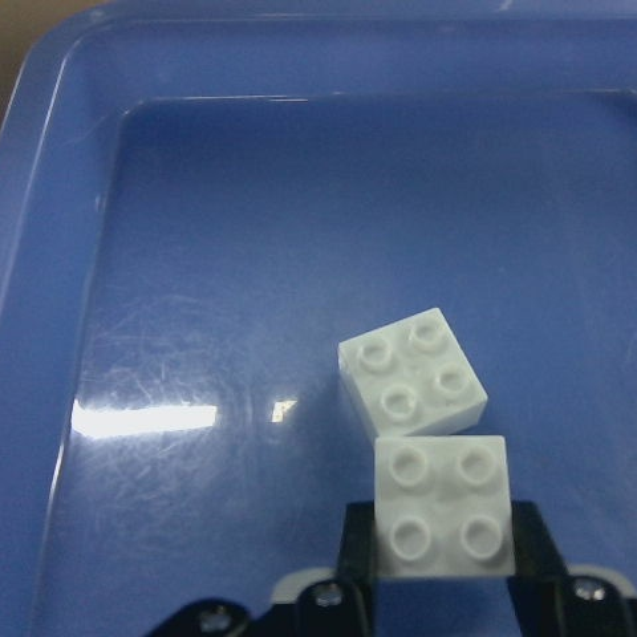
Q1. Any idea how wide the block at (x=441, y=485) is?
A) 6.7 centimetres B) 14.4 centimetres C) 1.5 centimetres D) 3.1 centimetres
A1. D) 3.1 centimetres

